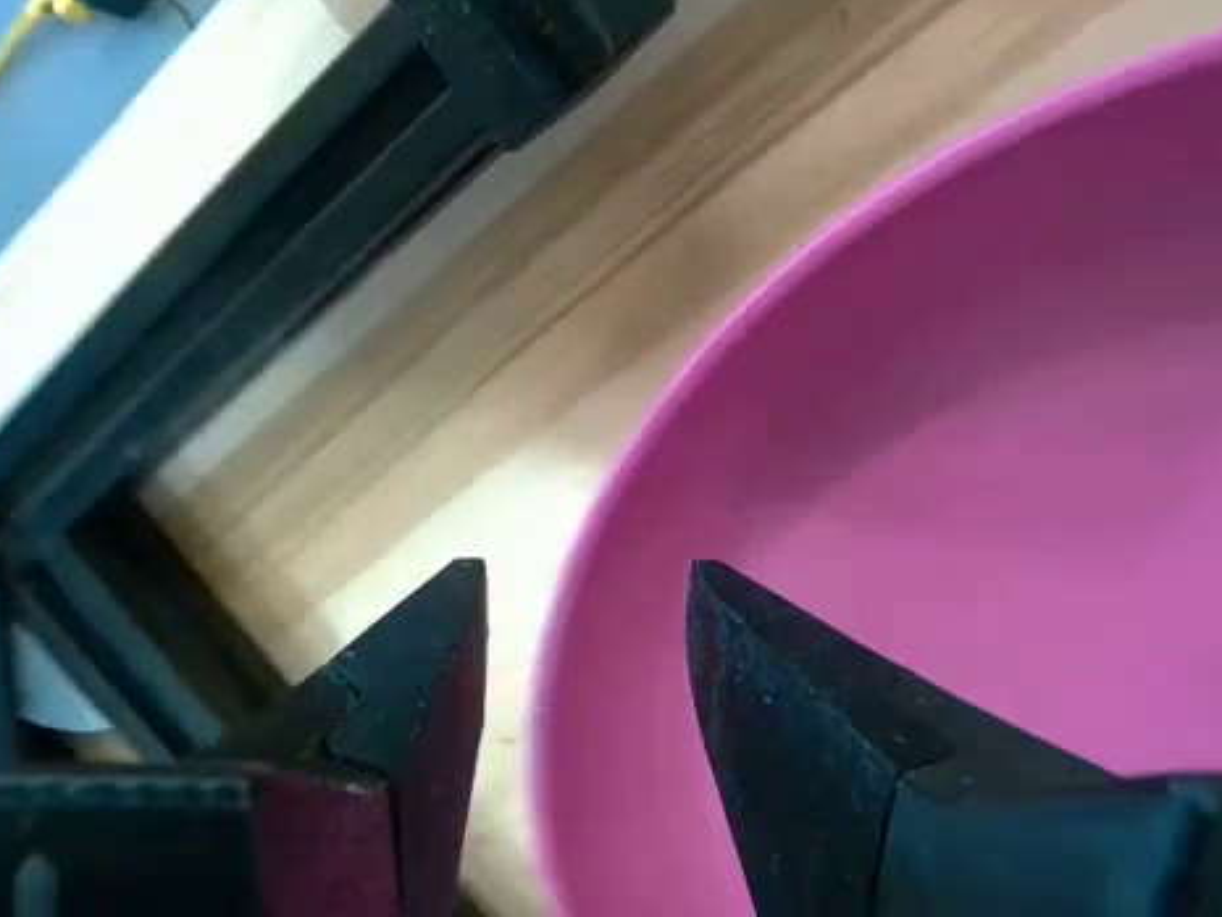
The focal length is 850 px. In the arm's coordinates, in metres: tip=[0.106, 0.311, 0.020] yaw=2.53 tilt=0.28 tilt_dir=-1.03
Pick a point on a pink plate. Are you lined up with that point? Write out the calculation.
Pink plate: pixel (1002, 434)
Spot straight below the gripper: (611, 573)
Gap right in the picture ≈ 0.053 m
Gap up in the picture ≈ 0.018 m
Picture right, in the arm's axes = (cos(yaw), sin(yaw)) = (cos(2.53), sin(2.53)) = (-0.819, 0.574)
Picture up, in the arm's axes = (-sin(yaw), cos(yaw)) = (-0.574, -0.819)
Move = gap right * picture right + gap up * picture up = 0.053 * (-0.819, 0.574) + 0.018 * (-0.574, -0.819) = (-0.054, 0.016) m
New position = tip + move = (0.106, 0.311) + (-0.054, 0.016) = (0.052, 0.327) m
Distance to move = sqrt((-0.054)^2 + 0.016^2) = 0.056 m
Lined up (within 0.02 m)? 0.056 >= 0.02, so no
